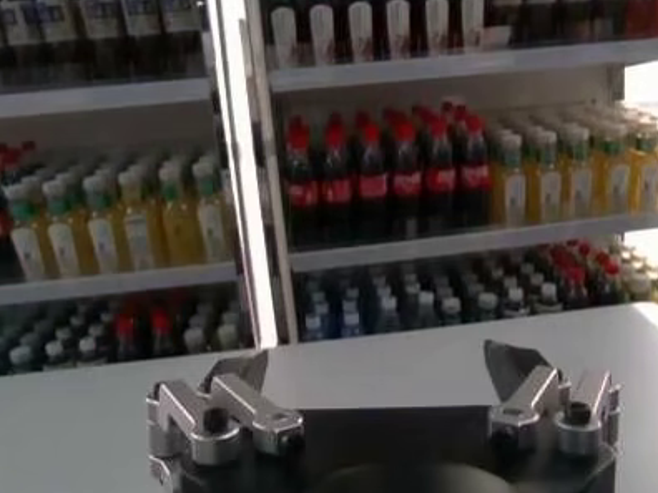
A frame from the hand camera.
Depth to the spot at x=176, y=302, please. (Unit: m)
About 1.28 m

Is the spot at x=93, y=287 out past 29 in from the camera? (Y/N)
Y

